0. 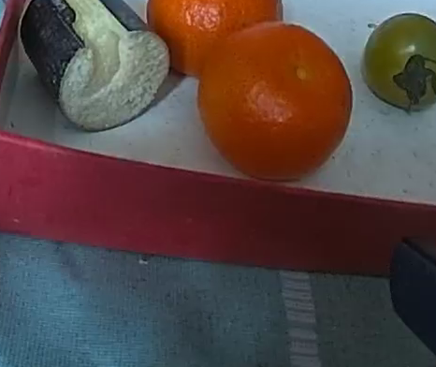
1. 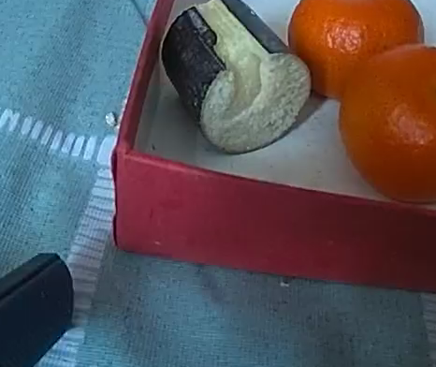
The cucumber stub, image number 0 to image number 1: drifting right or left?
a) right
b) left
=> a) right
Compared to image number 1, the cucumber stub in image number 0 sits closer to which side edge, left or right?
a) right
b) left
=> b) left
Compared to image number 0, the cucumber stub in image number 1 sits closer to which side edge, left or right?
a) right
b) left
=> a) right
